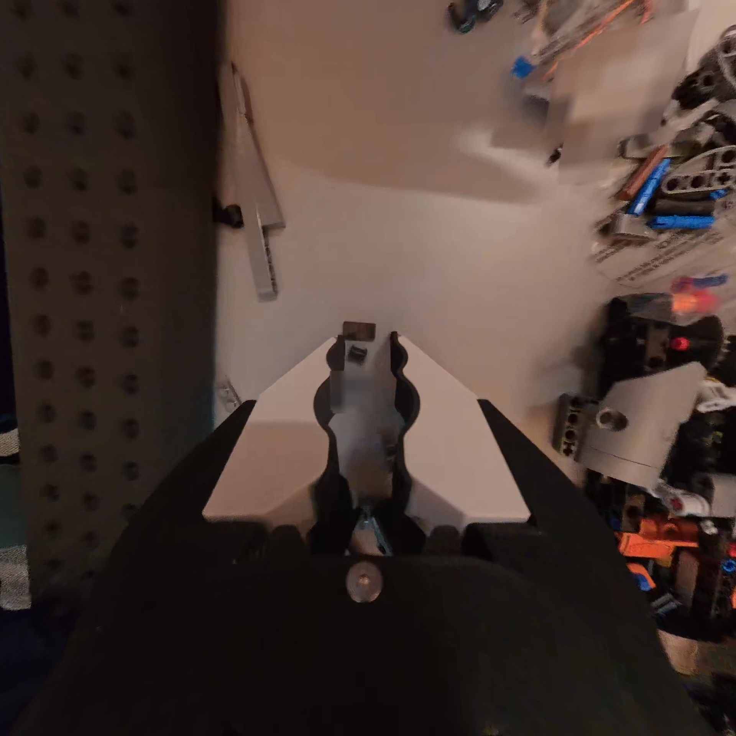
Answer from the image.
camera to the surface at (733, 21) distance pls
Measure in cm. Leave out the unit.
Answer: 12.8
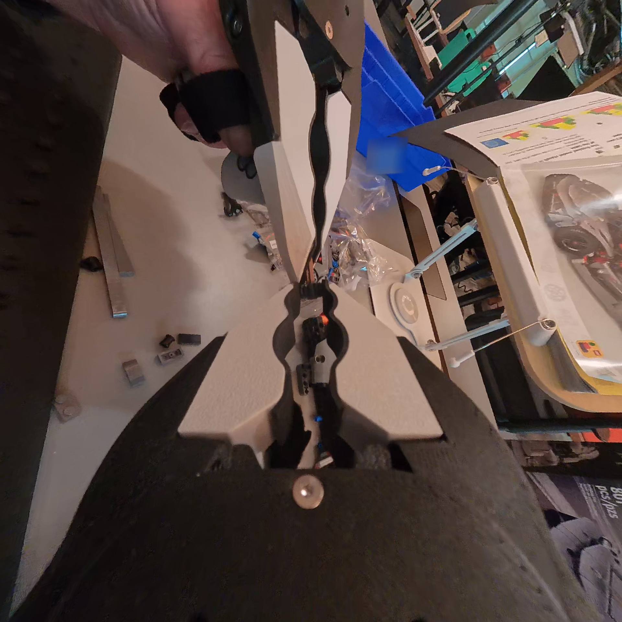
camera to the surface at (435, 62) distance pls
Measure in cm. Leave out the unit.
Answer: 212.8
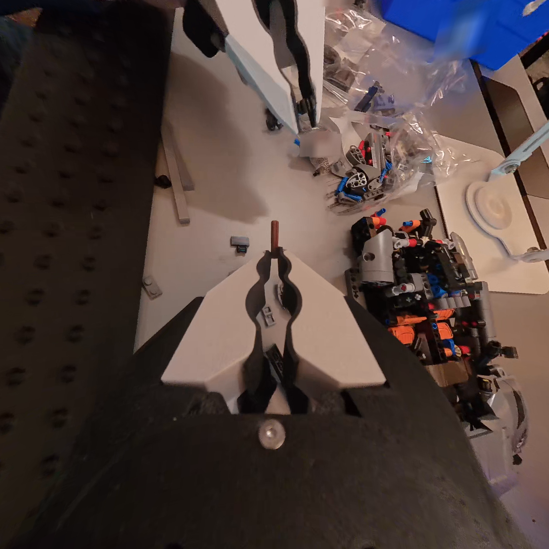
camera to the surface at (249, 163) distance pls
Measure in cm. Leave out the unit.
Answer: 23.0
